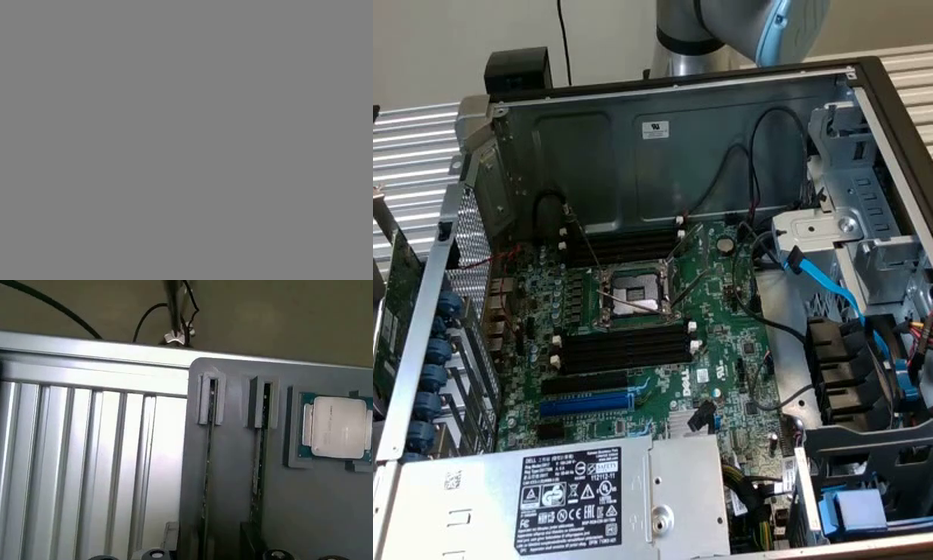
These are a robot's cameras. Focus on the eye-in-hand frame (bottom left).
the point at <313, 322>/the ribbed metal tabletop at pixel <81, 469> closer to camera:
the ribbed metal tabletop at pixel <81, 469>
the ram at pixel <207, 461> depth (from camera):
21.7 centimeters
distance from the ram at pixel <207, 461> to the ribbed metal tabletop at pixel <81, 469>:
9.5 centimeters
deeper object, the point at <71, 320> vs the point at <191, 423>:
the point at <71, 320>
estimated depth of the point at <235, 319>:
110.5 centimeters
